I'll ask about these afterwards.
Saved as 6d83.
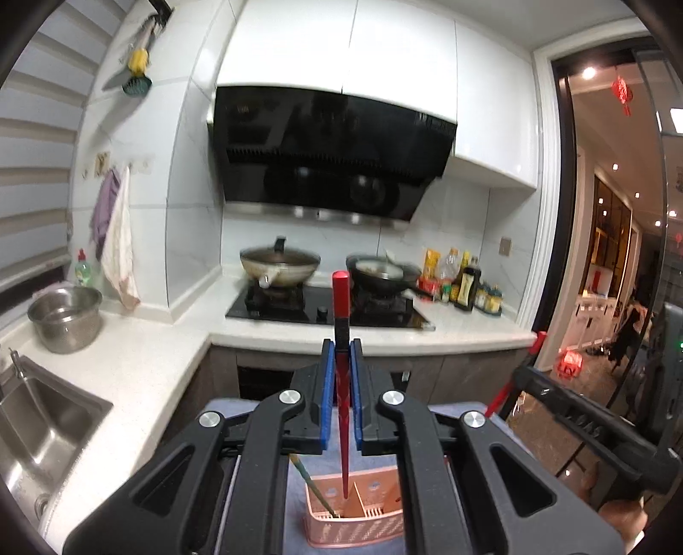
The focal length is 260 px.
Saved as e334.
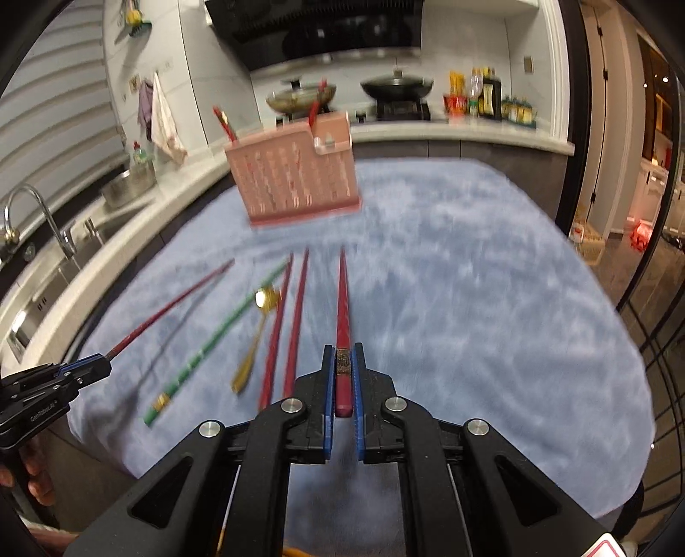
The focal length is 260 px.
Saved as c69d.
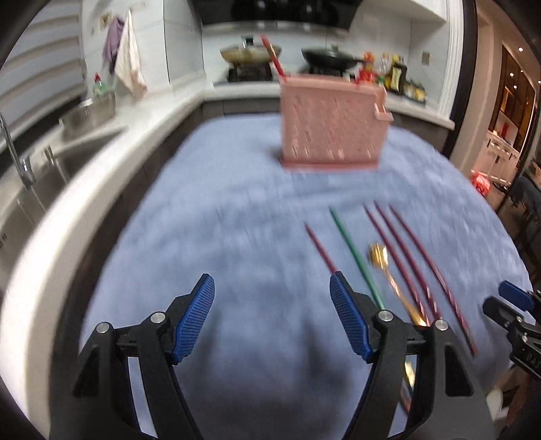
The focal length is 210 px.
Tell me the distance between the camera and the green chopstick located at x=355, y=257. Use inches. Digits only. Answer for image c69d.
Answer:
8.1
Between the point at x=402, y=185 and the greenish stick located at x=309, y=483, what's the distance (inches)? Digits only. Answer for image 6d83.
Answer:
43.7
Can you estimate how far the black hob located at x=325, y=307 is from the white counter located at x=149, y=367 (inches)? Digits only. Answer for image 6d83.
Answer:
24.2
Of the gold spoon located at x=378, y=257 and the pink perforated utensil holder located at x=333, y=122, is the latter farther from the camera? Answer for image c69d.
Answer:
yes
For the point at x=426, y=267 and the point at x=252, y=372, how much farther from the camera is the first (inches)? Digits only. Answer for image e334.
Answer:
2.3
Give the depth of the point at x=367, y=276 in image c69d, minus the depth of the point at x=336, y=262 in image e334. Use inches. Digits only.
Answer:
-4.2
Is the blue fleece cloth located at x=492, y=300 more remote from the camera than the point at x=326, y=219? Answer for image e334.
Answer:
no
